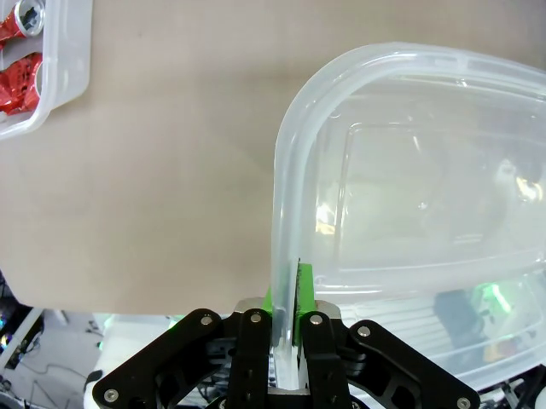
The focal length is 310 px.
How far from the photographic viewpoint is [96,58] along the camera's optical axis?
0.251 metres

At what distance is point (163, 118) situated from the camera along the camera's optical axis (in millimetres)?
281

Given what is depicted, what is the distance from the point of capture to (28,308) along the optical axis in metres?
1.391

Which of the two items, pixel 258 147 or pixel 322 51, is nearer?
pixel 322 51

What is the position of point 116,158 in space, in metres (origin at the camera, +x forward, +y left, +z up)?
(0.295, 0.165, 0.054)

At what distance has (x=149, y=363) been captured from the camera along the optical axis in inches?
3.30

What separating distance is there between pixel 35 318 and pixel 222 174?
177.5 cm

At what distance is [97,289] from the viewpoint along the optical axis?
0.364 m

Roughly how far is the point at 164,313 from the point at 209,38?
0.337m

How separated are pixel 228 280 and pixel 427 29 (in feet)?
1.177

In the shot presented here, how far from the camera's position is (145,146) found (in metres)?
0.291

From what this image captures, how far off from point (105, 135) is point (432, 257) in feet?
1.138

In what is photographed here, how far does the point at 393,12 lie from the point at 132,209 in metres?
0.342

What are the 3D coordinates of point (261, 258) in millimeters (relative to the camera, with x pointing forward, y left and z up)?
(349, 13, -57)

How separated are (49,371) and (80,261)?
2.475m

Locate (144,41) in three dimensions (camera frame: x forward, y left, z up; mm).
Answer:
(248, 123, 161)

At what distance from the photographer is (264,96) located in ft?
0.908

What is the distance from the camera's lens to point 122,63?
25.5 cm

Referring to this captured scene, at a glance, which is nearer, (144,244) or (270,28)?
(270,28)

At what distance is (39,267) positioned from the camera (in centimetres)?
35.0
